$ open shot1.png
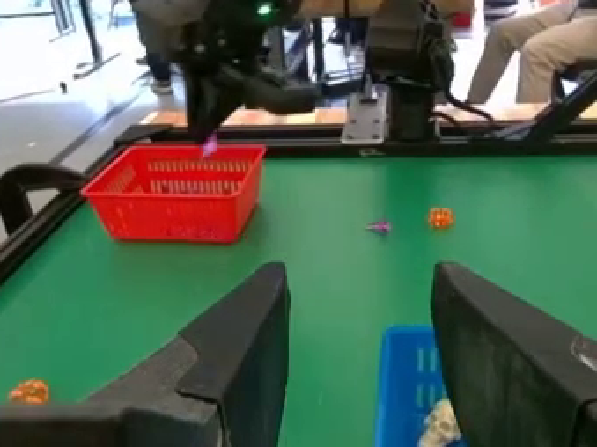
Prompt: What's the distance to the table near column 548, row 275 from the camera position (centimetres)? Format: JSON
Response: {"estimate_cm": 46.0}

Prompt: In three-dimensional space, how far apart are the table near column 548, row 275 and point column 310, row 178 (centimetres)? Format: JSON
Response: {"estimate_cm": 27.9}

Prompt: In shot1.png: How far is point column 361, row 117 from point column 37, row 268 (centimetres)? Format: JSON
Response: {"estimate_cm": 41.7}

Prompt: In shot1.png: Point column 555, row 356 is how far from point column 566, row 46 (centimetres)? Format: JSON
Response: {"estimate_cm": 164.4}

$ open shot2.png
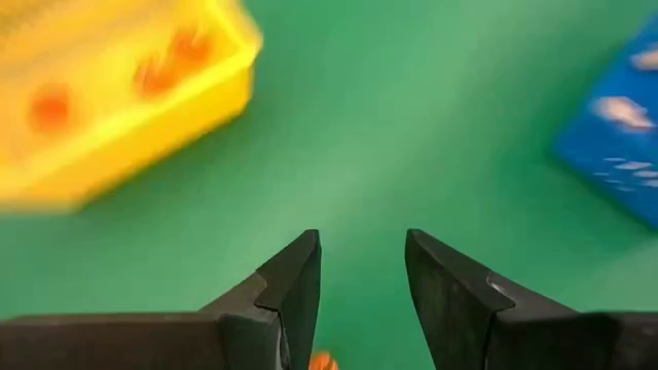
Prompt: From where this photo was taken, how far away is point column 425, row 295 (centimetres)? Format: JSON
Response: {"estimate_cm": 8.8}

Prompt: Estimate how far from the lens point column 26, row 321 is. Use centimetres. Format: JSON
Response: {"estimate_cm": 3.6}

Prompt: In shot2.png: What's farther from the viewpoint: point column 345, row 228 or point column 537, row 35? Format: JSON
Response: {"estimate": "point column 537, row 35"}

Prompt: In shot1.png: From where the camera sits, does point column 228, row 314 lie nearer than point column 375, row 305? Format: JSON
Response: {"estimate": true}

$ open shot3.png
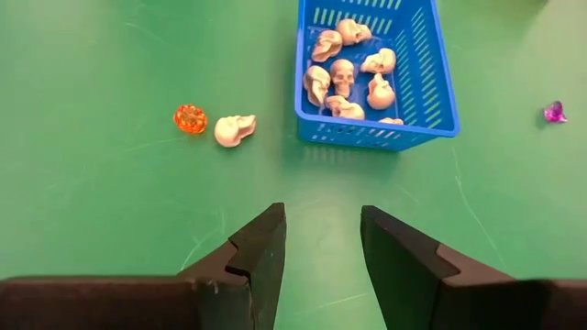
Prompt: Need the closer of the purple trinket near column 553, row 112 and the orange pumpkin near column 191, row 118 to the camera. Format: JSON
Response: {"estimate": "orange pumpkin"}

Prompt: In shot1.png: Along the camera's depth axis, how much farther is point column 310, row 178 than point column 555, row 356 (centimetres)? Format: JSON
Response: {"estimate_cm": 57.5}

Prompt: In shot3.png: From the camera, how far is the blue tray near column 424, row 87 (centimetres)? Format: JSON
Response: {"estimate_cm": 23.8}

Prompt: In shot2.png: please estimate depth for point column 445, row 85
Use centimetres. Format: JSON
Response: {"estimate_cm": 22.9}

